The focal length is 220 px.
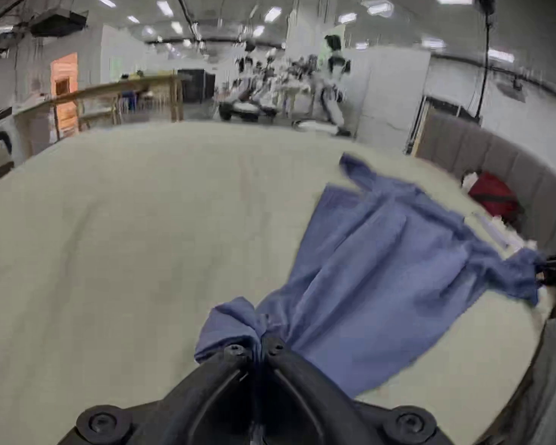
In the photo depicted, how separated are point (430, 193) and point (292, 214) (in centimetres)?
49.5

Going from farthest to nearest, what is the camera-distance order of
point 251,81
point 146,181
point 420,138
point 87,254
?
point 251,81 > point 420,138 > point 146,181 > point 87,254

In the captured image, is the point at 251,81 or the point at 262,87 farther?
the point at 262,87

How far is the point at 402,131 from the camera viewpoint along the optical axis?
2436 millimetres

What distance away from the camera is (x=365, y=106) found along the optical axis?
2.906 metres

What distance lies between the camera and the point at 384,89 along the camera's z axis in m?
2.514

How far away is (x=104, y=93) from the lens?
114.7 centimetres

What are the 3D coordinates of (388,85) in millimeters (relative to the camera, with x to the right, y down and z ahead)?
(1585, -1934, 2419)

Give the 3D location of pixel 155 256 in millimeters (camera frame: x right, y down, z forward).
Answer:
(-113, 31, 177)

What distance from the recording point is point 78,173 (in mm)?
316

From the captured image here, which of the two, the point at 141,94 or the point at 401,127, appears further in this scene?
the point at 141,94

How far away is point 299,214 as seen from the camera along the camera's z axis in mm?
280

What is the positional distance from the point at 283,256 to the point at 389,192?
1.025 ft

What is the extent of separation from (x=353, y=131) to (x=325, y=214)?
353.0 centimetres

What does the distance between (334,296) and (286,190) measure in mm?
208

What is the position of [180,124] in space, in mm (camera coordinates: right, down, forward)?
(-395, -420, 791)

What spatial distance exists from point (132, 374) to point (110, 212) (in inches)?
8.39

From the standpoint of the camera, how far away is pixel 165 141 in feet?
1.767

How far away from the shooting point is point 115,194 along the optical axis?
0.852ft

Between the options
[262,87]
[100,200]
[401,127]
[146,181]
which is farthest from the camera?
[262,87]

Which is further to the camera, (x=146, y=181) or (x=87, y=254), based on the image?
(x=146, y=181)

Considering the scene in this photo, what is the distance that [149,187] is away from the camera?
288 millimetres

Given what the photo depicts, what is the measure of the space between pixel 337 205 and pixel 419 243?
129 millimetres
